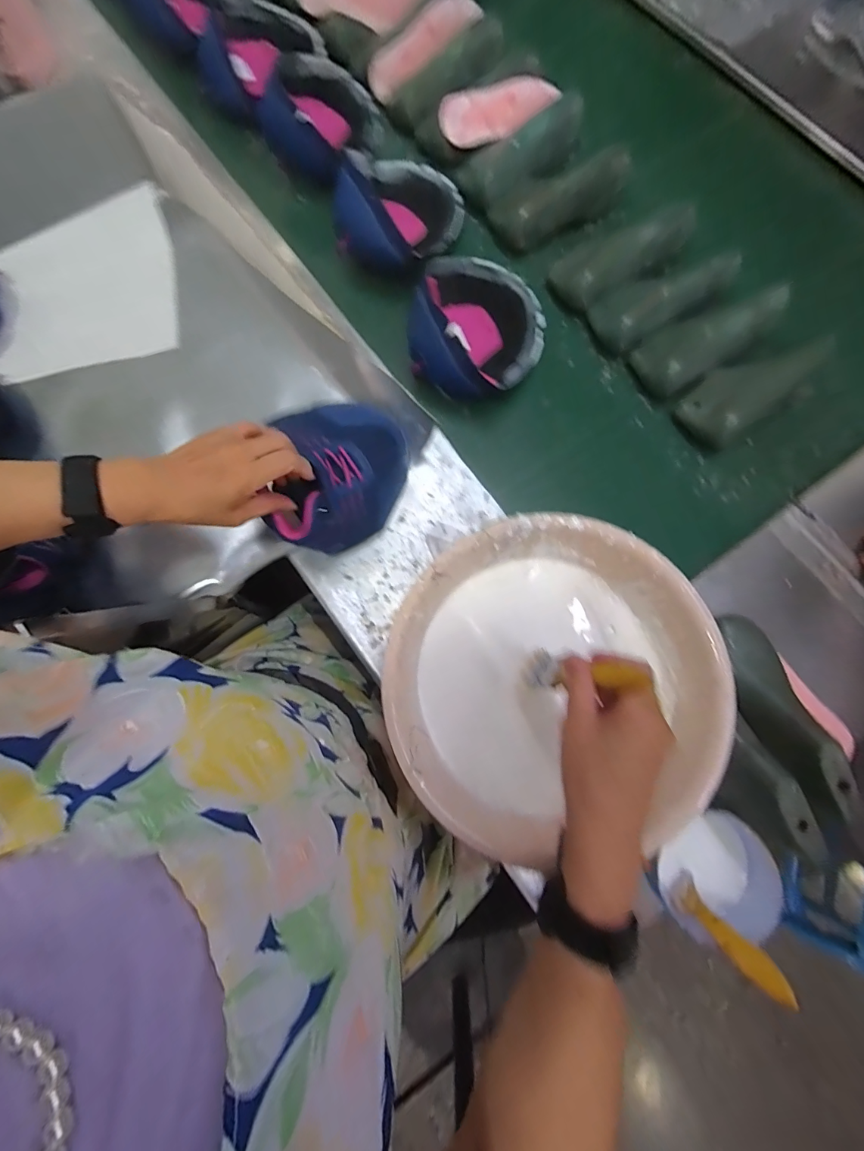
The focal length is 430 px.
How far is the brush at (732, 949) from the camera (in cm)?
35.7
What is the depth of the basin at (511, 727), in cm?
44.9
